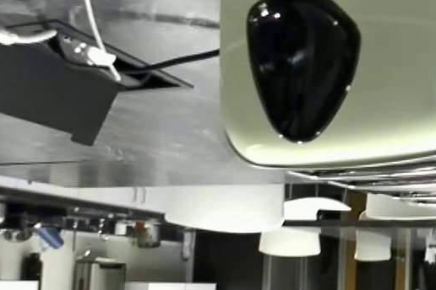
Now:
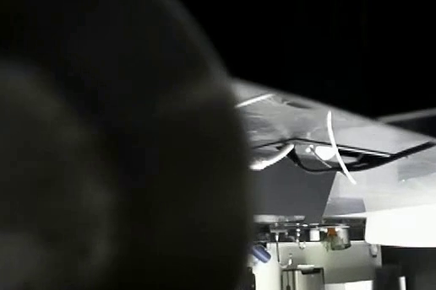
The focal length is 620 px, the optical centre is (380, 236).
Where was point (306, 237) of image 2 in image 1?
[110, 229]
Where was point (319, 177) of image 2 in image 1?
[93, 91]
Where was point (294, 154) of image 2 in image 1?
[57, 44]
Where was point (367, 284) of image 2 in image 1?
[174, 287]
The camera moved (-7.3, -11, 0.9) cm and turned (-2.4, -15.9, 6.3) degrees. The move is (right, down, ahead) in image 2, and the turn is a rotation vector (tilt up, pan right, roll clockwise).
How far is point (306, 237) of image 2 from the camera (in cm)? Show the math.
Match in image 1: (110, 229)
Lens distortion: small
Without the rotation = (110, 229) rotated by (2.4, 15.9, -6.3) degrees = (296, 223)
Parallax in y = 223 − 237 = -14 px
Pixels from centre = 223 − 236 = -13 px
Depth = (focal length × move down − pixels from centre × move ahead) / parallax = (620 × (-11) − (-13) × 0.9) / (-14) = (-6820 − (-11.7)) / (-14) = -6808.3 / (-14) = 486.3 cm
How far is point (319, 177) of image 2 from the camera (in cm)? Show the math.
Match in image 1: (93, 91)
Lens distortion: small
Without the rotation = (93, 91) rotated by (2.4, 15.9, -6.3) degrees = (267, 98)
Parallax in y = 98 − 177 = -79 px
Pixels from centre = 98 − 236 = -138 px
Depth = (focal length × move down − pixels from centre × move ahead) / parallax = (620 × (-11) − (-138) × 0.9) / (-79) = (-6820 − (-124.2)) / (-79) = -6695.8 / (-79) = 84.8 cm
